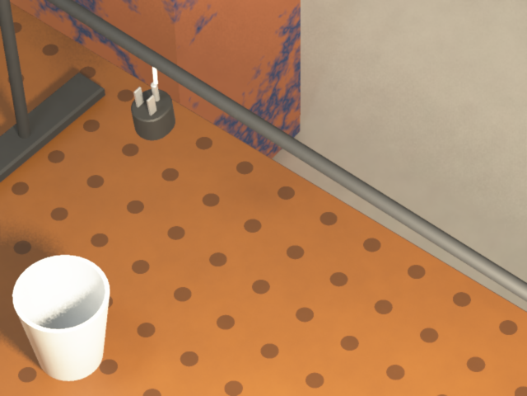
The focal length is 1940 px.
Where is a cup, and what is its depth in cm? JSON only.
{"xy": [64, 306], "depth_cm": 146.7}
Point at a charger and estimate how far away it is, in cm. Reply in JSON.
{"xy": [152, 113], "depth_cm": 140.6}
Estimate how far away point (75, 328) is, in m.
1.393
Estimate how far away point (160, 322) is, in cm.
149.0
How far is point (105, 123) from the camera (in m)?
1.621
